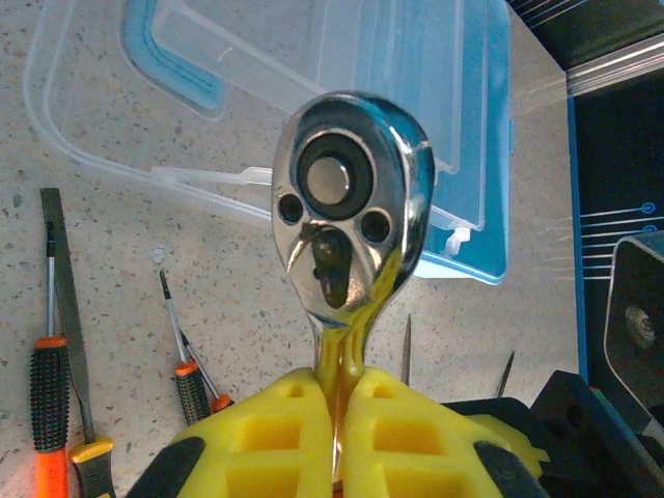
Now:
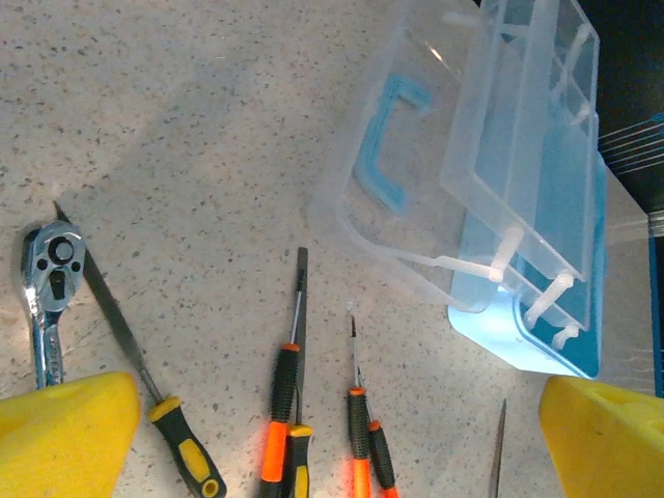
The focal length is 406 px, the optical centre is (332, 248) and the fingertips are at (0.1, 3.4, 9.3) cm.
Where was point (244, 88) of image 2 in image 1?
out of view
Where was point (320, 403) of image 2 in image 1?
[130, 397]
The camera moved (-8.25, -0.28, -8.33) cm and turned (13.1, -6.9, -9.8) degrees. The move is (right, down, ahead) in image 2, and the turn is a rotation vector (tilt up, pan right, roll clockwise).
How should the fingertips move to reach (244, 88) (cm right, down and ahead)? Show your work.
Match in image 1: out of view, so can't triangulate
Depth by eye: about 27.4 cm
Right of the camera = (x - centre x) * depth / focal length = (244 - 332) * 27.4 / 406 = -5.9 cm
Down from the camera = (y - centre y) * depth / focal length = (88 - 248) * 27.4 / 406 = -10.8 cm
Offset = (right, down, depth) - fingertips = (-5.9, -10.8, 27.4) - (0.1, 3.4, 9.3) = (-6.0, -14.2, 18.1) cm
Between the fingers? no
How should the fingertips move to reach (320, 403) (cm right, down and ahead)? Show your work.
Match in image 1: (130, 397)
Lens distortion: small
Corrected for the turn = (130, 397) rotated by (-13.1, 6.9, 9.8) degrees = (139, 465)
Disparity in x = 139 - 320 = -181 px
Pixels from centre = 139 - 332 = -193 px
Depth = (focal length * move right - pixels from centre * move ahead) / disparity = (406 * (-8.25) - (-193) * (-8.33)) / (-181) = (-3349.5 - 1607.69) / (-181) = -4957.19 / (-181) = 27.4 cm
Right of the camera = (x - centre x) * depth / focal length = (320 - 332) * 27.4 / 406 = -0.8 cm
Down from the camera = (y - centre y) * depth / focal length = (403 - 248) * 27.4 / 406 = 10.5 cm
Offset = (right, down, depth) - fingertips = (-0.8, 10.5, 27.4) - (0.1, 3.4, 9.3) = (-0.9, 7.1, 18.1) cm
Between the fingers? no
